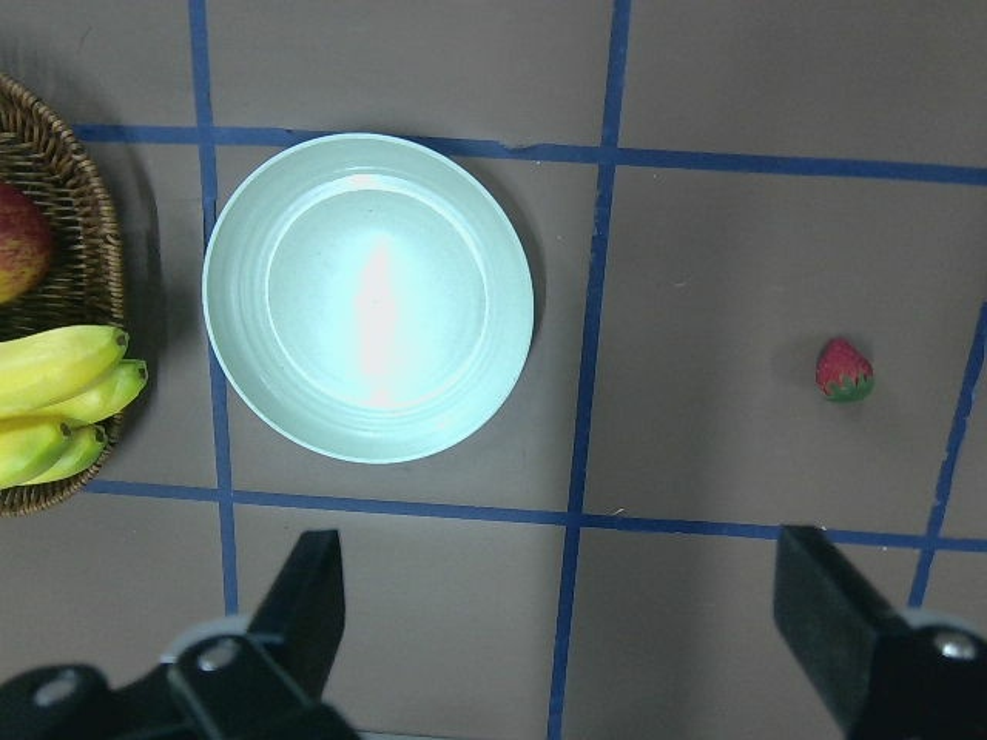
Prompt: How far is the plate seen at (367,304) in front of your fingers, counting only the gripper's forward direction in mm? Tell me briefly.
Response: 298 millimeters from the fingertips.

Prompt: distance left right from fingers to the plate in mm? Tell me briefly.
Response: For the plate: 104 millimeters left.

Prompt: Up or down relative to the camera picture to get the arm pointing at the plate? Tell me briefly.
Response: Camera frame says up.

